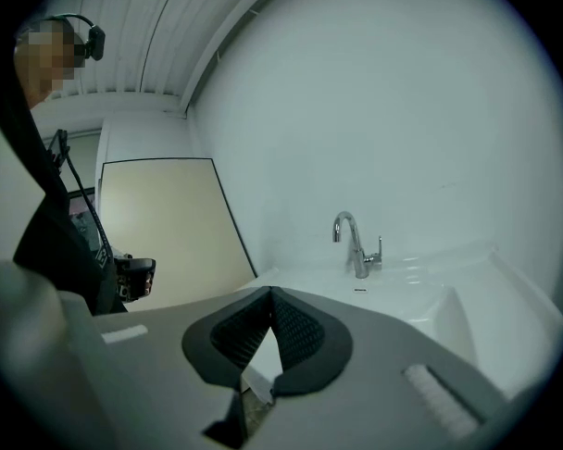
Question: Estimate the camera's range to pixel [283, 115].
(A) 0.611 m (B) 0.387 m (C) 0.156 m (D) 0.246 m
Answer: (A)

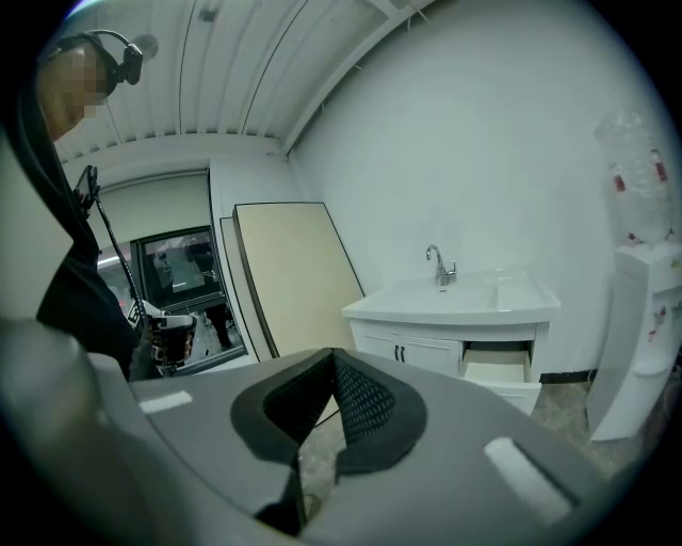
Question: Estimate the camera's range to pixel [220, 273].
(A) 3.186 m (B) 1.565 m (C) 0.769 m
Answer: (B)

